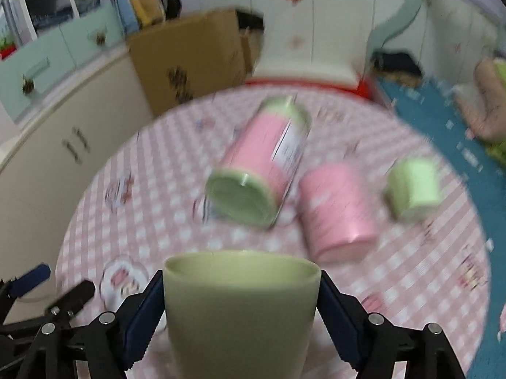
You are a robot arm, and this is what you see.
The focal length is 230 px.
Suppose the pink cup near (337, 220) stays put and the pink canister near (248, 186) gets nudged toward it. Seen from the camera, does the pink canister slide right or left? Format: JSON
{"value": "right"}
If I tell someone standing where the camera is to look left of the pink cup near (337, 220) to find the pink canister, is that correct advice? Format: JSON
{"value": "yes"}
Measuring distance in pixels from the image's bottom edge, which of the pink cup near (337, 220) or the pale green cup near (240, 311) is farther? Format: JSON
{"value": "the pink cup"}
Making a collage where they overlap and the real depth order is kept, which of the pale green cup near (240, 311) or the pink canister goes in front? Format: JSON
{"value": "the pale green cup"}
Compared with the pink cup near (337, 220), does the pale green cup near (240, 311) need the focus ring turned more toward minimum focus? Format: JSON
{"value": "yes"}
